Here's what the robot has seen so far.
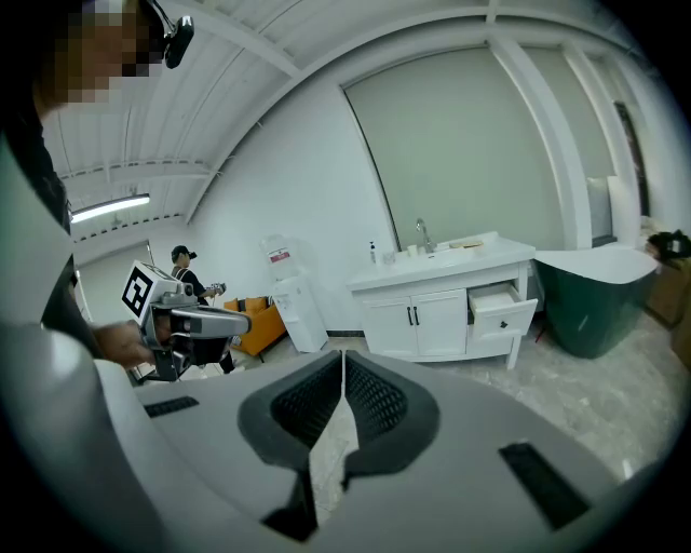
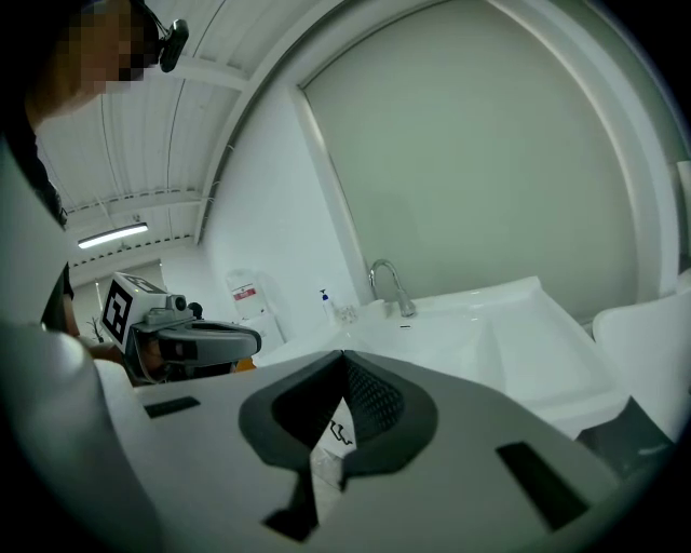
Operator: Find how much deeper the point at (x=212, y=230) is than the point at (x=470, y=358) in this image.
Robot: ~187.6 centimeters
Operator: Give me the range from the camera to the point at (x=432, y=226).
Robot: ~69.6 centimeters
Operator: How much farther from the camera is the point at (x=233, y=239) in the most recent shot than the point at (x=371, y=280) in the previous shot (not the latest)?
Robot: 79.3 centimeters
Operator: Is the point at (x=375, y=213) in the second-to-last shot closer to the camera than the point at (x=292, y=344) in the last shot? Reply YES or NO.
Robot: NO
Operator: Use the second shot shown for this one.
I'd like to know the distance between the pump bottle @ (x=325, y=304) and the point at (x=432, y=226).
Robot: ~66.0 centimeters
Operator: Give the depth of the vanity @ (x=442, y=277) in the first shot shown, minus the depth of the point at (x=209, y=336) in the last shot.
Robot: 63.2 centimeters
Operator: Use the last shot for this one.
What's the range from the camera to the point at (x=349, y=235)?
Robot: ~91.2 centimeters
